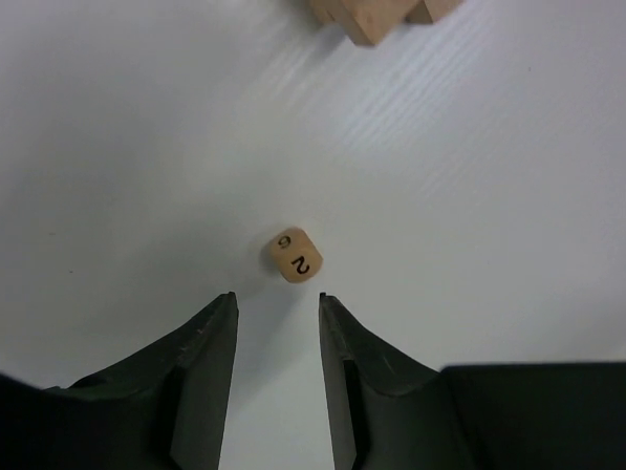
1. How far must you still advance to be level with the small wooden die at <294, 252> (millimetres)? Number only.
14
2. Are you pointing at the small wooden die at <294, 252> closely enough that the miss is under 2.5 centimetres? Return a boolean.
true
